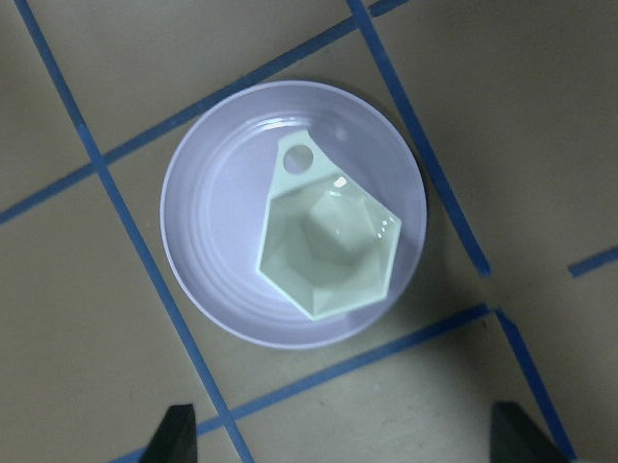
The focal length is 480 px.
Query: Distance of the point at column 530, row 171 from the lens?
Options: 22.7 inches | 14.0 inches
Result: 14.0 inches
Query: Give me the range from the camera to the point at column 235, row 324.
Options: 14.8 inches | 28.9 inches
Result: 14.8 inches
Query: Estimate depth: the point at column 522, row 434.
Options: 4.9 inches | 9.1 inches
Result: 4.9 inches
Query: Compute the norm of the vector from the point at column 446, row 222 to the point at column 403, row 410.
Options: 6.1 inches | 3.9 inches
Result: 6.1 inches
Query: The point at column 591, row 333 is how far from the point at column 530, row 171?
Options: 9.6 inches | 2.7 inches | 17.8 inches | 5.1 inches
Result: 5.1 inches
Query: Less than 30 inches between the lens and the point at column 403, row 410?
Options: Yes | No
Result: Yes
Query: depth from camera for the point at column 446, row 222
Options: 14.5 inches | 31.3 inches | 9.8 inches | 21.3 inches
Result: 14.5 inches
